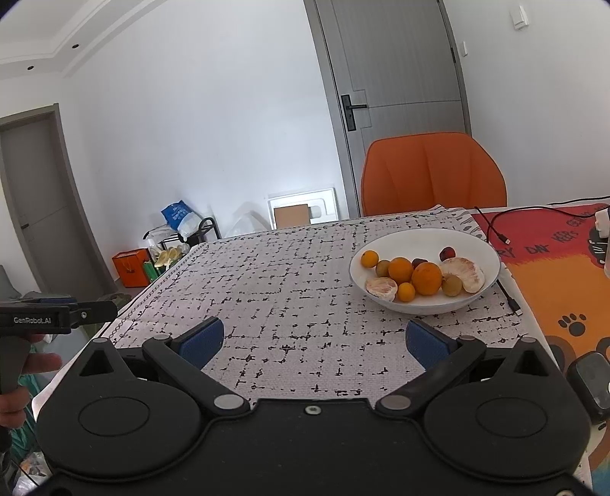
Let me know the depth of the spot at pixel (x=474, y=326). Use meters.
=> 0.279
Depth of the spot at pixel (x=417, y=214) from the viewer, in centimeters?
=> 60.9
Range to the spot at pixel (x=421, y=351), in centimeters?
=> 10.8
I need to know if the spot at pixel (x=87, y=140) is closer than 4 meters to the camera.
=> yes
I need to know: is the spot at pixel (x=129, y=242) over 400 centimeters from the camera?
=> no
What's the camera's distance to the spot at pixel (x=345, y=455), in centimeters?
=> 4.1
